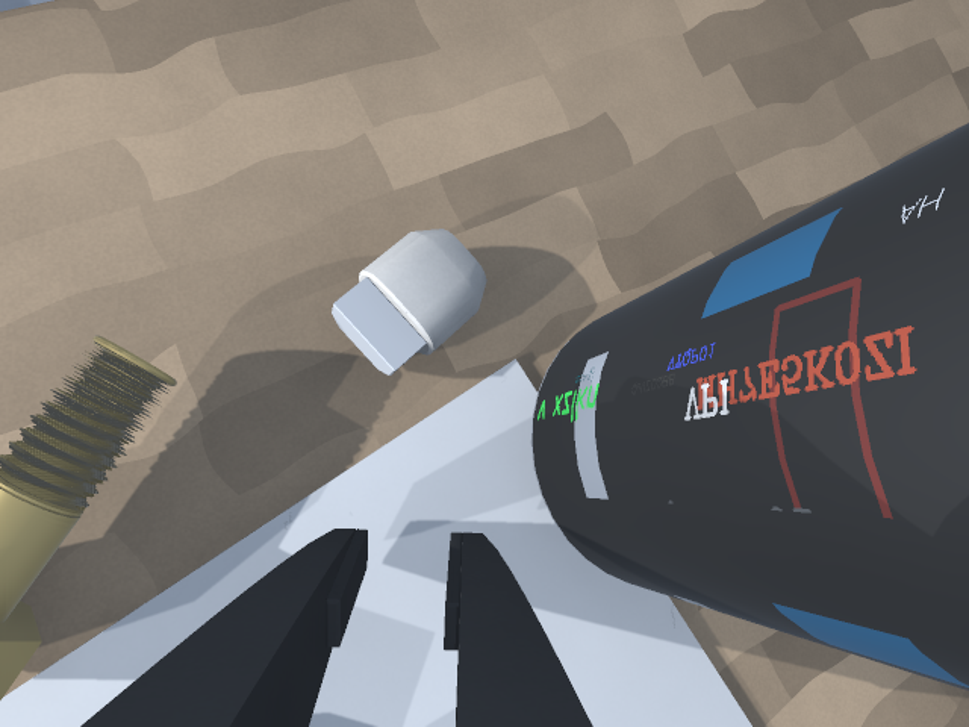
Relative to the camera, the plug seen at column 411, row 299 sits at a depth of 125 mm.
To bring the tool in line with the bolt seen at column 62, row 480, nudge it left.
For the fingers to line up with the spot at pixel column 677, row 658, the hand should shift 60 mm right.
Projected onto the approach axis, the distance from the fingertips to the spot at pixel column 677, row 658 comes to 15 mm.
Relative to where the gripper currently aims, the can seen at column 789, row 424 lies 46 mm right and 39 mm up.
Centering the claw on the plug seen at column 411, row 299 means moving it 0 mm right and 49 mm up.
